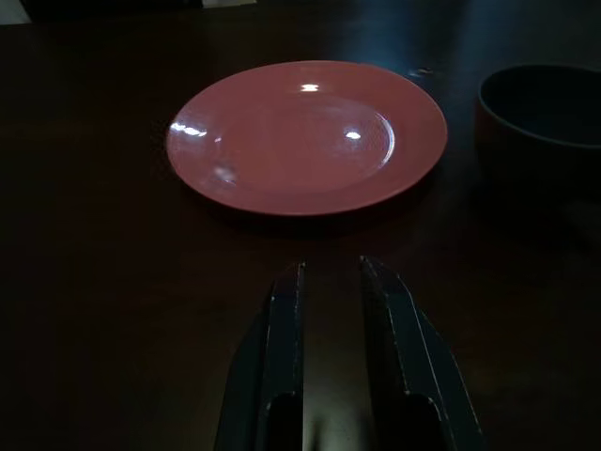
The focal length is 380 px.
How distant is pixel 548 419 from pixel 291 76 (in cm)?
31.6

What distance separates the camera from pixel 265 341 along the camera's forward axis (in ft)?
0.24

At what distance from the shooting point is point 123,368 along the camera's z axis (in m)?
0.18

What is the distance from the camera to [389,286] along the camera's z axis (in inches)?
3.47

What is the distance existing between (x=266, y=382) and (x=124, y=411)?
143mm

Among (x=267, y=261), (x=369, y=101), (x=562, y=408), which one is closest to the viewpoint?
(x=562, y=408)

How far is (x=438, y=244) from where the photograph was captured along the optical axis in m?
0.23

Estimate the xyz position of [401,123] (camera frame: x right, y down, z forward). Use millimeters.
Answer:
(78, -79, 302)

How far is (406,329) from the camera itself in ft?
0.25

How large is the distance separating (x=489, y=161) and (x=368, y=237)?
8.4cm

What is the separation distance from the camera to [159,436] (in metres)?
0.16

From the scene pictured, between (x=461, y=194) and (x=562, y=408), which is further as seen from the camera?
(x=461, y=194)

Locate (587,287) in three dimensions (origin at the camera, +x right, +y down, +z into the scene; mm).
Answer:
(153, 35, 204)

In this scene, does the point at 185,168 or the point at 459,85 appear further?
the point at 459,85

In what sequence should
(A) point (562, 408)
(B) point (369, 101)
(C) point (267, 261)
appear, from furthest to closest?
(B) point (369, 101), (C) point (267, 261), (A) point (562, 408)

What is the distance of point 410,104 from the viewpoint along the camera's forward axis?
307 millimetres

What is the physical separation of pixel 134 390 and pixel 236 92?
0.25m

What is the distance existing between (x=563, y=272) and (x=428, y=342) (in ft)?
0.60

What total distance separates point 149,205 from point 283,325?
217 millimetres

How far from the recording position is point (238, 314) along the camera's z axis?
0.20m

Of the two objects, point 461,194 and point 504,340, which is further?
point 461,194

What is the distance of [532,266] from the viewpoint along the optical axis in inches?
8.45

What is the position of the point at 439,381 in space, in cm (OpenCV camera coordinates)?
(2.4, 2.8, 6.7)
